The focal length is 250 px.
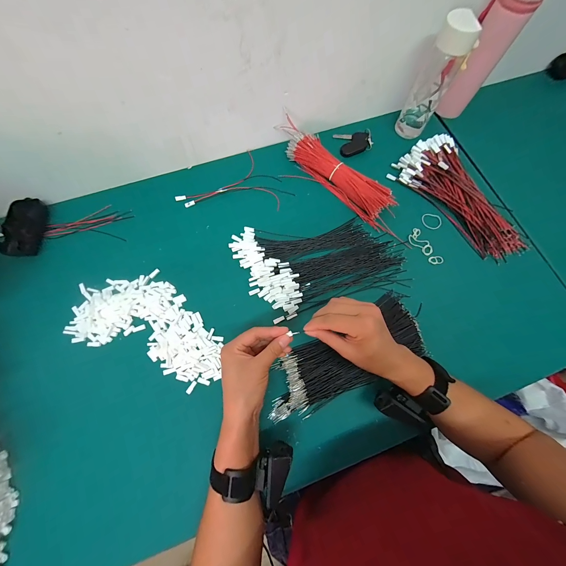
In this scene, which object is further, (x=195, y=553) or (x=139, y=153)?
(x=139, y=153)

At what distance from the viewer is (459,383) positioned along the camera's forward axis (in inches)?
13.58

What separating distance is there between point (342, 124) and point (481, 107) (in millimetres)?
634

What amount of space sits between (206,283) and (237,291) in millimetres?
59

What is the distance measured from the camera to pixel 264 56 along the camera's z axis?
384mm

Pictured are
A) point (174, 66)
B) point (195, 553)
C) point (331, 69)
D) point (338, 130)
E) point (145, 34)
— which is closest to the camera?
point (195, 553)

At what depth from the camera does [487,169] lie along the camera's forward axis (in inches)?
35.62

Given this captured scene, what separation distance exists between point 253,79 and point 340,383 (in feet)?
1.677

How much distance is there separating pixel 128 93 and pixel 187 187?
6.35 inches

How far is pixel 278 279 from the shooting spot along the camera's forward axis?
419 mm

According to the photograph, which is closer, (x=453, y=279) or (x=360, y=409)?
(x=360, y=409)

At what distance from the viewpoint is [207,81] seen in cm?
38.7

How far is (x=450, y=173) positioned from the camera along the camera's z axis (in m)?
0.478

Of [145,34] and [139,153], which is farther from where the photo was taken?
[139,153]

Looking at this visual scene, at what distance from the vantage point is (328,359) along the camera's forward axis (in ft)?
1.262

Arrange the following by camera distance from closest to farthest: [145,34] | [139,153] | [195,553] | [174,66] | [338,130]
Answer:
1. [195,553]
2. [145,34]
3. [174,66]
4. [139,153]
5. [338,130]

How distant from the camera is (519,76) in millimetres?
666

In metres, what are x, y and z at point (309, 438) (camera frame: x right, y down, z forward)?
(0.040, 0.232, 0.370)

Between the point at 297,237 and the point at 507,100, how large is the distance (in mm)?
827

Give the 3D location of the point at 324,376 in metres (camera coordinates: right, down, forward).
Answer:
(0.062, 0.140, 0.374)

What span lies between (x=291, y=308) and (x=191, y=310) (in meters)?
0.171

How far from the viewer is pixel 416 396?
0.317 meters

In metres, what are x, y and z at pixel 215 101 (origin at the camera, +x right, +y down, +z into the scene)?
(-0.114, -0.305, 0.418)
